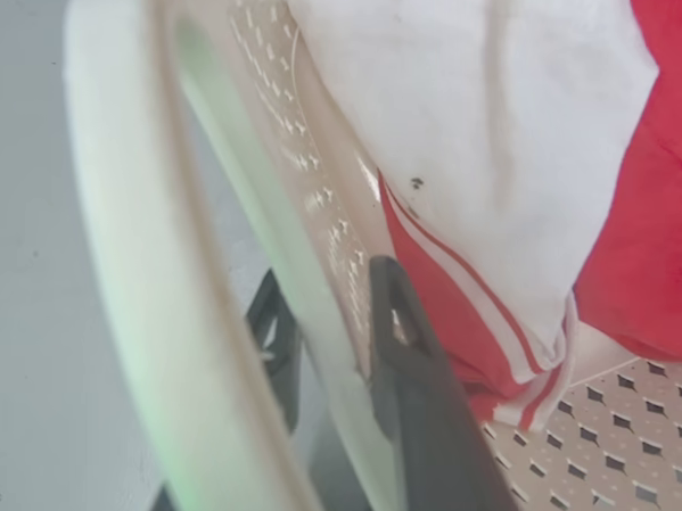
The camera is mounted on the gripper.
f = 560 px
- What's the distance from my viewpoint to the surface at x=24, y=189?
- ~47.2cm
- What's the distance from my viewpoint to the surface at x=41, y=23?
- ~45.4cm
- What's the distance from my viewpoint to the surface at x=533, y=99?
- ~15.9cm
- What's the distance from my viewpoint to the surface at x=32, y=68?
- ~45.9cm
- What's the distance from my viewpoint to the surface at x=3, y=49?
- ~45.6cm
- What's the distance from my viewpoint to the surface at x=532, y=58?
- ~15.7cm
